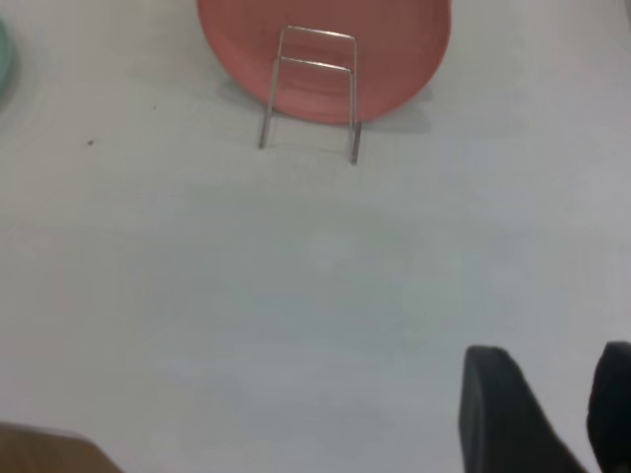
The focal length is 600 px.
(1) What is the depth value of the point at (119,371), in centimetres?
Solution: About 42.9 centimetres.
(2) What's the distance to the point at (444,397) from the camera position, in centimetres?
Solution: About 42.9 centimetres from the camera.
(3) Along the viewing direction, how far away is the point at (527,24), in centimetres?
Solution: About 64.5 centimetres.
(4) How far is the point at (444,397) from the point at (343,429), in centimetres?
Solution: Around 7.6 centimetres, point to point.
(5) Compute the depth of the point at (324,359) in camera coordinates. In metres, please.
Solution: It's 0.440 metres away.
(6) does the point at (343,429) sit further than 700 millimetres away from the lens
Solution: no
